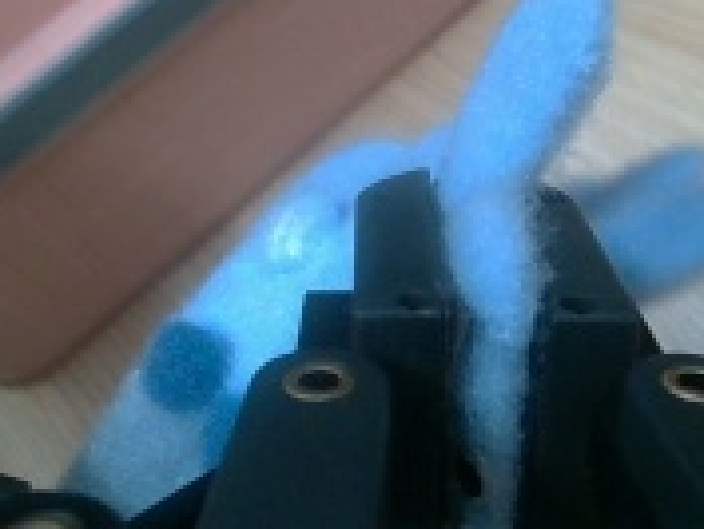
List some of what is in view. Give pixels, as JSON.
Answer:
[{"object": "glove", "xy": [538, 65]}]

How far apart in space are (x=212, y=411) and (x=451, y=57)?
0.224m

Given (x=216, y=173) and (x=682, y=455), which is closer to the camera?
(x=682, y=455)

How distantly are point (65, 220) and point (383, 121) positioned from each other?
0.359 feet

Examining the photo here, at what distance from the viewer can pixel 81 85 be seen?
0.722ft

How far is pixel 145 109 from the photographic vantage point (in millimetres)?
240

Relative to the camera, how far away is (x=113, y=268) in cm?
26.9

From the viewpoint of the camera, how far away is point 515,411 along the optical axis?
8.0cm

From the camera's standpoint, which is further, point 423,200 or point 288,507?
point 423,200

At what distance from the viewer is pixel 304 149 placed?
295mm

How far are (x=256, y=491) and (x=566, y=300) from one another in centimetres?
3.4

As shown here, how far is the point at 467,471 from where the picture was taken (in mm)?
83

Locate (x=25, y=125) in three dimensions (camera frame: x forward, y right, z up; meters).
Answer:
(0.217, -0.082, 0.035)

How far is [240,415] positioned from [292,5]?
20.4 cm

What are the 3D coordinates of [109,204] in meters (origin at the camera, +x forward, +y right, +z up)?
(0.253, -0.071, 0.018)

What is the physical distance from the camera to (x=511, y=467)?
0.081 metres

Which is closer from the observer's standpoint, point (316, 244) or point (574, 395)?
point (574, 395)

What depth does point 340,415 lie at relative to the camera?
0.069m
